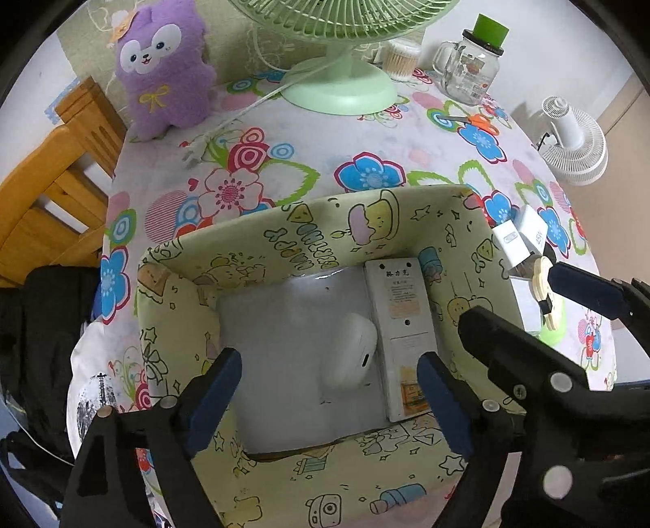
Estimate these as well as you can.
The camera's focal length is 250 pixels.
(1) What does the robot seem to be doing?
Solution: It seems to be picking items from, or placing them into, the fabric-lined bin on the table.
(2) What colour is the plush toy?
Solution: The plush toy is purple.
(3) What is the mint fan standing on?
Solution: The mint fan is standing on the table with the flowery cloth.
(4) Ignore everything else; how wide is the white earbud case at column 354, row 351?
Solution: ~3.0 centimeters
